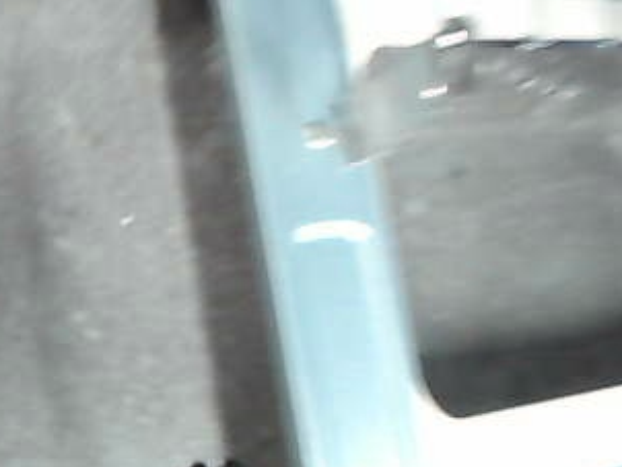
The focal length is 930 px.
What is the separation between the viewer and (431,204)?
27.6 centimetres

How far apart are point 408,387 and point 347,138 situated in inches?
2.23

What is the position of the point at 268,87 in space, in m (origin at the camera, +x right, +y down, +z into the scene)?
(-0.009, -0.032, 0.205)

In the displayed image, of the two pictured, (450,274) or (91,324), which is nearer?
(91,324)

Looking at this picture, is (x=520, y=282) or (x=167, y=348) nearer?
(x=167, y=348)

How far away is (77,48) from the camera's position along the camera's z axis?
0.742 ft

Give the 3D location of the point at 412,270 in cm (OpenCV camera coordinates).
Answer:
(2.8, 1.1, 26.7)

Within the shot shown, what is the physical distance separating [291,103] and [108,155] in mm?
49

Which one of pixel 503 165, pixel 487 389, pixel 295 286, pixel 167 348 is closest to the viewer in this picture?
pixel 295 286

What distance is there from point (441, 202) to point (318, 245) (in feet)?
0.282

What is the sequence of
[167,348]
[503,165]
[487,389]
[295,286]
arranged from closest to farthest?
[295,286], [167,348], [487,389], [503,165]

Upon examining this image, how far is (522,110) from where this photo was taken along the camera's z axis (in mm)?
304

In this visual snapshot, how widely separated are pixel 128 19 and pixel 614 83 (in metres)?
0.175

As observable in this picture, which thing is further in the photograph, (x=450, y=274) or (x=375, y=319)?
(x=450, y=274)

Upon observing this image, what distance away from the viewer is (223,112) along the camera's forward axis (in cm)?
24.4

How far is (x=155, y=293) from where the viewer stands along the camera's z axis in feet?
0.732

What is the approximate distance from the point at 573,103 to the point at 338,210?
0.141 m

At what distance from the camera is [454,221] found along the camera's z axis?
0.915ft

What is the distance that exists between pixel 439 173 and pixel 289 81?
0.278ft

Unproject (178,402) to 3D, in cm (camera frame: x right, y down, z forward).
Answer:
(-3.2, 4.0, 22.0)

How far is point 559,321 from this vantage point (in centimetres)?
29.2

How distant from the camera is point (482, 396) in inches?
10.64

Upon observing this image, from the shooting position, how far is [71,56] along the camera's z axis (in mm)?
225
